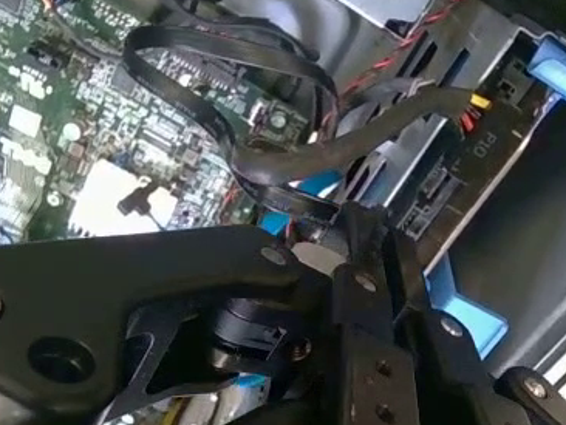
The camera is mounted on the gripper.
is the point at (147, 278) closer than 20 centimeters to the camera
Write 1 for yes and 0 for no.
1
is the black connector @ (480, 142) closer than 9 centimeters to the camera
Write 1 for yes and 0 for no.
0
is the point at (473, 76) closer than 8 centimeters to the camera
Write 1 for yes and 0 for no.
0
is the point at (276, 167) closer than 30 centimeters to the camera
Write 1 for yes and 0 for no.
1
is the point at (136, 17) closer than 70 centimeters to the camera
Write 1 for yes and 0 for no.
1
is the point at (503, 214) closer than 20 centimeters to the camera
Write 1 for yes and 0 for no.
0
